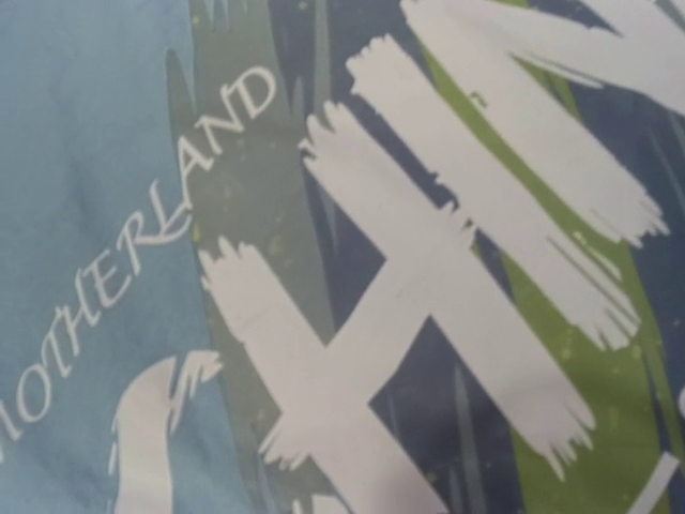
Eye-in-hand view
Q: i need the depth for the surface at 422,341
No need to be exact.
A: Maybe 5 inches.
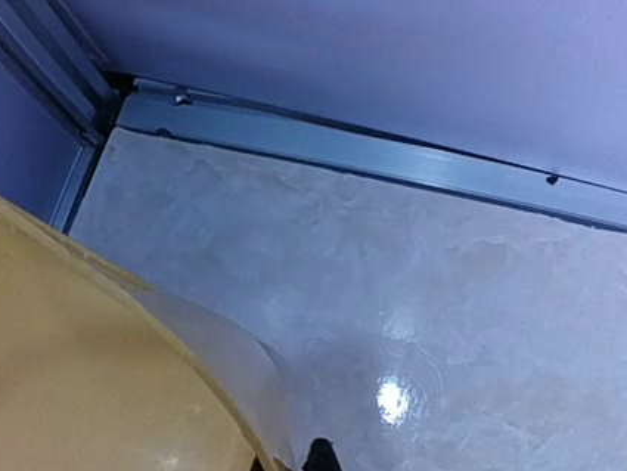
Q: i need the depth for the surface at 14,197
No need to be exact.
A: Maybe 11 inches.
